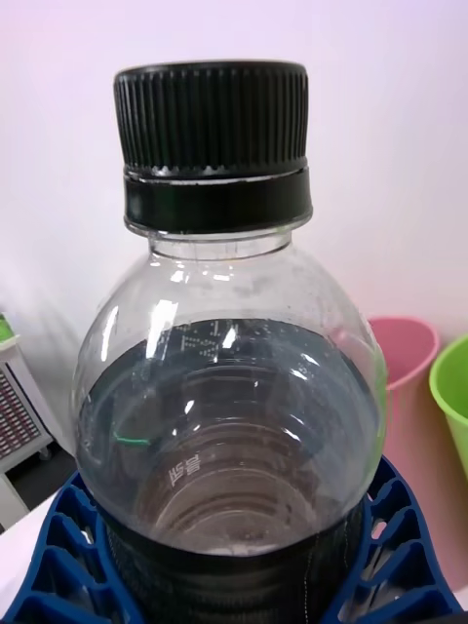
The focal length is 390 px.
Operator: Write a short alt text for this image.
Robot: Close-up of a bottle between blue gripper fingers
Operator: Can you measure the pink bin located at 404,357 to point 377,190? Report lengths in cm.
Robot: 17.0cm
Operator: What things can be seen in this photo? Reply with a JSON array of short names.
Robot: ["clear bottle with black cap", "blue gripper fingers", "pink bin", "lime green bin", "white wall"]
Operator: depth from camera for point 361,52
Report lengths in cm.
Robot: 32.0cm
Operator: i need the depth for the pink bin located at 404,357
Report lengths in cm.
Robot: 39.5cm
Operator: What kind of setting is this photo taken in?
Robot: Indoors, near a plain white wall
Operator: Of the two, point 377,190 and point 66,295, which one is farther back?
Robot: point 66,295
